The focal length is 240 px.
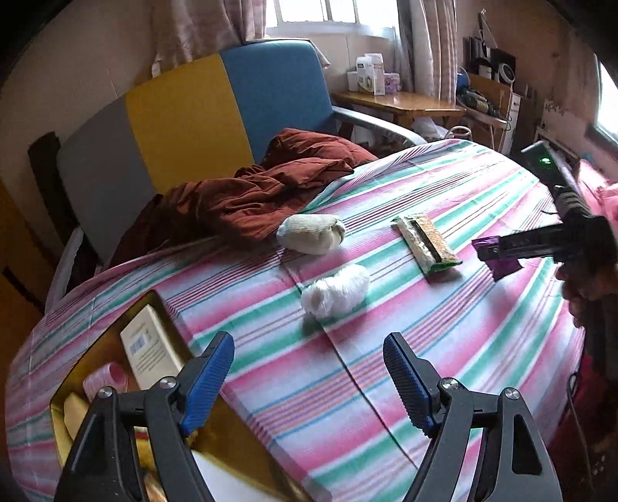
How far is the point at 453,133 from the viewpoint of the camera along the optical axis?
2.705ft

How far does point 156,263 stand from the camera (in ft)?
1.073

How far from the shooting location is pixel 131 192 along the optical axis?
0.641m

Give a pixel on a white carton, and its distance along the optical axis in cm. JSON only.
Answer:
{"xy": [149, 348], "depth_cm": 17.5}

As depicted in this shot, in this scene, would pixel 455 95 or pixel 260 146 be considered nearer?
pixel 260 146

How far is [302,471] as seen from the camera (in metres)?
0.143

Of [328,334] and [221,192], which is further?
[221,192]

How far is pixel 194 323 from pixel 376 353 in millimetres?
202

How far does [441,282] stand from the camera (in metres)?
0.249

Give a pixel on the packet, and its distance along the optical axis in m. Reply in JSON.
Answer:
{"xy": [500, 267], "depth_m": 0.204}

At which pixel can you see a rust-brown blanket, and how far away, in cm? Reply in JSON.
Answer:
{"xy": [251, 193], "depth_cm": 31.9}

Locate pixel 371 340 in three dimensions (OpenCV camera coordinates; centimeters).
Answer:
(6.2, 6.8, 21.7)

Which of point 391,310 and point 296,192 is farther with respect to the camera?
point 296,192

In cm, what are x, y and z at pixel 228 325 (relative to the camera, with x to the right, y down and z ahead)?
(-8.6, 6.1, 24.4)

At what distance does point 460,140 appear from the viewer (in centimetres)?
49.1

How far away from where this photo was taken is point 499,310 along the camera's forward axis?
0.689 feet

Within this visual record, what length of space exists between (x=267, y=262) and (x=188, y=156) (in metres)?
0.647

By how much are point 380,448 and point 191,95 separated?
961 millimetres

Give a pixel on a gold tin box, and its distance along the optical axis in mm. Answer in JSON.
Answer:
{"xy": [162, 309], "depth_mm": 204}

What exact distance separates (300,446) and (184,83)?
96.1 cm

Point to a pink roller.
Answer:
(106, 382)

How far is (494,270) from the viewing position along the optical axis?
21.0 centimetres
